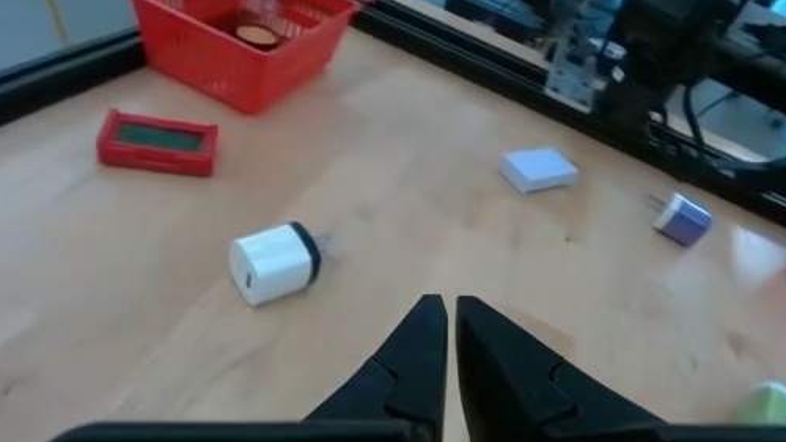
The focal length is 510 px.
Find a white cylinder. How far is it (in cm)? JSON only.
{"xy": [275, 263], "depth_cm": 23.6}
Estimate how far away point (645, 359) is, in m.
0.30
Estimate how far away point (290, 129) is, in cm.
36.5
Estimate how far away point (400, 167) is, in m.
0.37
